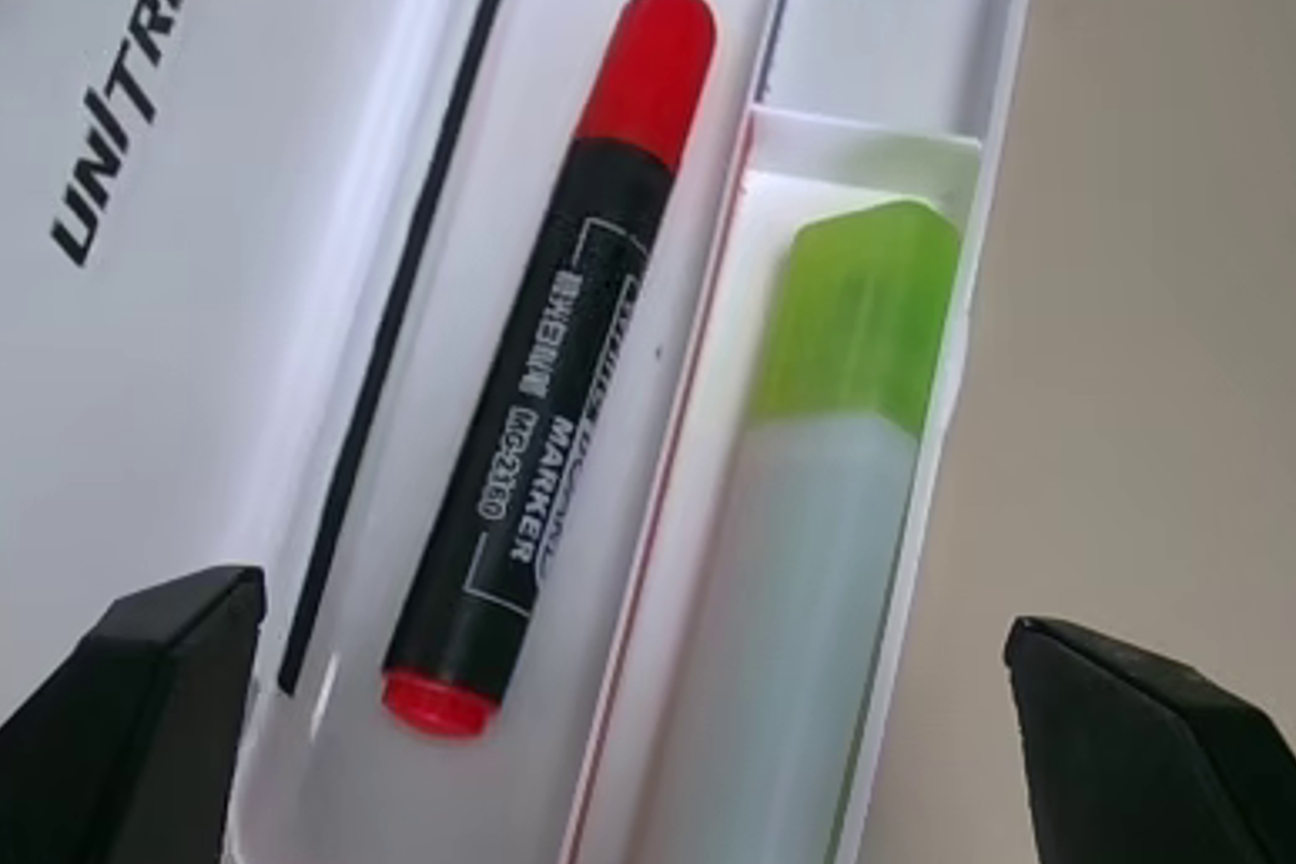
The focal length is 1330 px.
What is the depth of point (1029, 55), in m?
0.213
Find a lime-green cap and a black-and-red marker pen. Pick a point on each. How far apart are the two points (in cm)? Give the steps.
Lime-green cap: at (865, 282), depth ~ 19.0 cm
Black-and-red marker pen: at (507, 500), depth ~ 19.0 cm
Difference across the image ~ 6.0 cm
Depth difference = 19.0 - 19.0 = 0.0 cm
Distance = sqrt(difference across the image**2 + depth difference**2) = sqrt(6.0**2 + 0.0**2) = 6.0 cm
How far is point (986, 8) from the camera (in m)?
0.213
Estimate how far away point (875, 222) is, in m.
0.194
